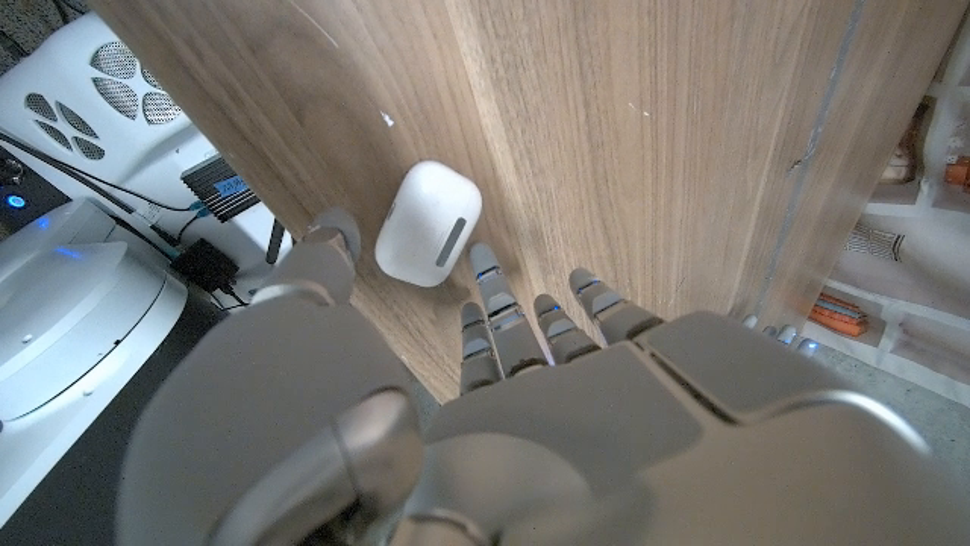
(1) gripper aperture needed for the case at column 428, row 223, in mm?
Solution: I'd estimate 40 mm.
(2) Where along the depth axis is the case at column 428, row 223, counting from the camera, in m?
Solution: 0.167 m, roughly.
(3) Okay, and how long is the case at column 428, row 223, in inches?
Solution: Somewhere around 2.3 in.
